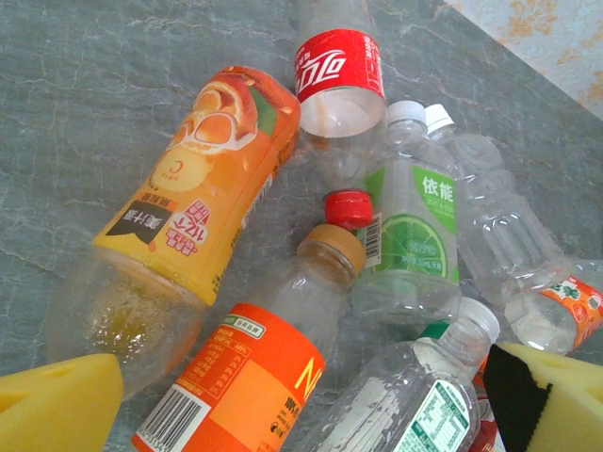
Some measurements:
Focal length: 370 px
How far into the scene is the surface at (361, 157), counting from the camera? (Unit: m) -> 0.241
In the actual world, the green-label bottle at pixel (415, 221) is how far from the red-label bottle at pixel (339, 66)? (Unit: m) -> 0.109
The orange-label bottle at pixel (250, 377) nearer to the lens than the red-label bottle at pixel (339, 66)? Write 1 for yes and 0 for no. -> 1
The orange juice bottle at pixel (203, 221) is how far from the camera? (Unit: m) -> 0.167
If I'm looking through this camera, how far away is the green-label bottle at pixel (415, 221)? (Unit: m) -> 0.226
